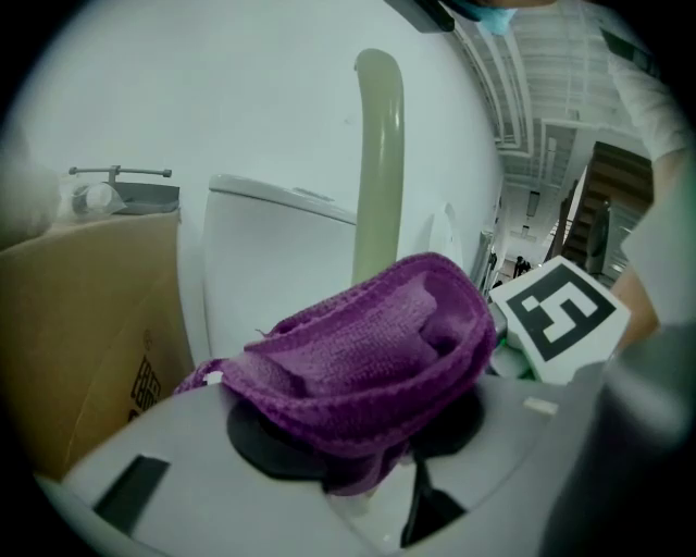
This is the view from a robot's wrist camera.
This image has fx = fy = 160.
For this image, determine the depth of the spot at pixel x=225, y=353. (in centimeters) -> Estimated at 27.3 cm.
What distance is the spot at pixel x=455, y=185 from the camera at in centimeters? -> About 100.2 cm.
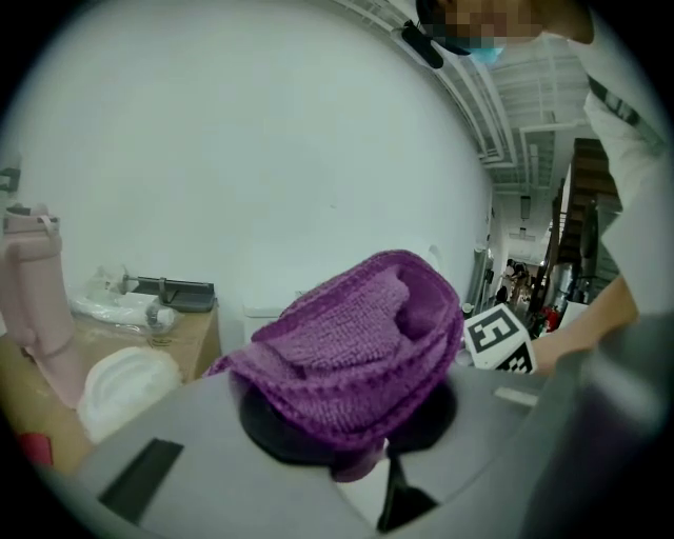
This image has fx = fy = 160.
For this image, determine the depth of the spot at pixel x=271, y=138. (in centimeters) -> Estimated at 47.7 cm.
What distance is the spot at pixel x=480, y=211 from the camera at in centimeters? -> About 175.7 cm.
